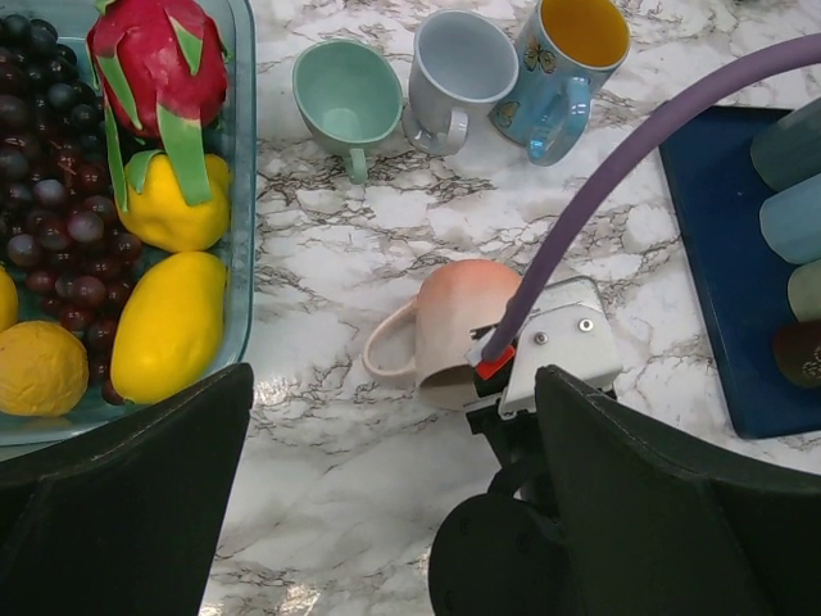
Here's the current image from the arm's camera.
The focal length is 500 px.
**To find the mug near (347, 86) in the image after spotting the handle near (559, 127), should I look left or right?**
left

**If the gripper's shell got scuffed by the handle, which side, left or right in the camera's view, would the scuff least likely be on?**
left

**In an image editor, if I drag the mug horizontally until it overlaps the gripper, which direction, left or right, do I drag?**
right

